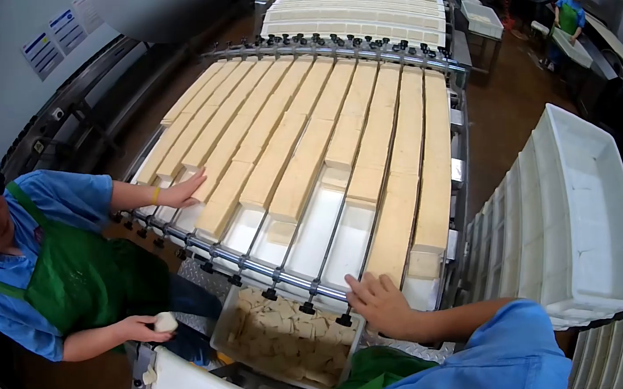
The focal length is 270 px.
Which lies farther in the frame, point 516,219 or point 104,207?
point 516,219

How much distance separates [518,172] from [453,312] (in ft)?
2.594

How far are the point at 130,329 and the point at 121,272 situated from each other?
237 mm

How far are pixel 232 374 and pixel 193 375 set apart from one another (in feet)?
2.292

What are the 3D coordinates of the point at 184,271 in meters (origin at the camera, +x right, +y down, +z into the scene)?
(-0.858, 0.529, 1.630)

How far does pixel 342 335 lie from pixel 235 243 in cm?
81.6

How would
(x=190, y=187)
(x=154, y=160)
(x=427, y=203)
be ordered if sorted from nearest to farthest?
(x=427, y=203) < (x=190, y=187) < (x=154, y=160)

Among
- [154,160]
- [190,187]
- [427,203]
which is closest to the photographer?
[427,203]

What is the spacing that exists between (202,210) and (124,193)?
0.333 m

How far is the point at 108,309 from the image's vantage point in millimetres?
545

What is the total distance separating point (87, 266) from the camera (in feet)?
1.629

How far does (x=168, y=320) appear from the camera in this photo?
0.561 meters

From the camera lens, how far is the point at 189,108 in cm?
98.7

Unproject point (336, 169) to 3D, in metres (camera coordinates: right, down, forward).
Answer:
(0.070, -0.068, 0.733)

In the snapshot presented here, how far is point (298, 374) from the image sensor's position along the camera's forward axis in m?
1.037

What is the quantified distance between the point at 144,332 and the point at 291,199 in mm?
523

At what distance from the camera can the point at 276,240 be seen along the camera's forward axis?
66.8 centimetres

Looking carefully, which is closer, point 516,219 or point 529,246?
point 529,246

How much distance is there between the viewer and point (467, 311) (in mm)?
376

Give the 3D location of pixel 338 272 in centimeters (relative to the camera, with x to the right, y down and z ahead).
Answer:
(6.4, 18.4, 61.3)

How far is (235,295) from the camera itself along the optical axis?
1.257 metres

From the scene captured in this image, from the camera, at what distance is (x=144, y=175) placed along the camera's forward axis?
846 mm
